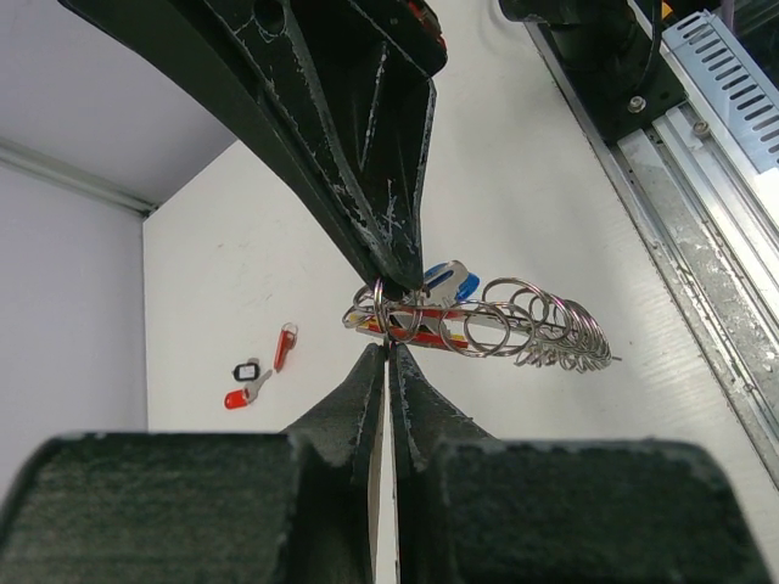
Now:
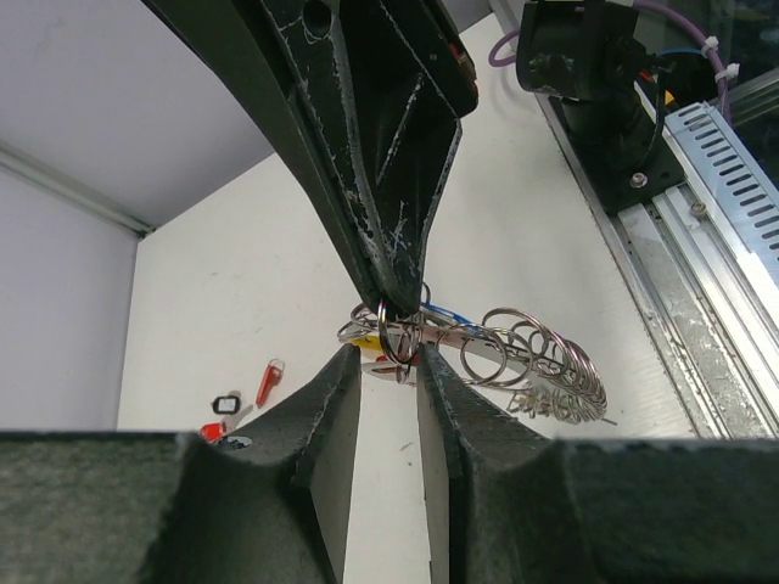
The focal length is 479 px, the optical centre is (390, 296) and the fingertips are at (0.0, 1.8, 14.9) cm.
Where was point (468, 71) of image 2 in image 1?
[431, 26]
